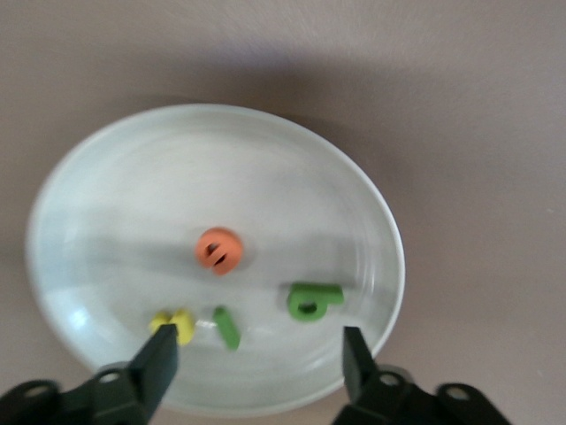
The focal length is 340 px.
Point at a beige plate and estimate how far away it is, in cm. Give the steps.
Pixel: (105, 177)
Edge pixels: (53, 171), (382, 346)
Span in pixels = √((382 - 53)² + (346 - 171)²) = 373 px
True span ≈ 19.8 cm
Depth = focal length · true span / span in pixels = 340 · 19.8 / 373 = 18.0 cm
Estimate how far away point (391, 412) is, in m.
0.09
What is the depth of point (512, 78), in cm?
16.4
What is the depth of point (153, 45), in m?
0.16
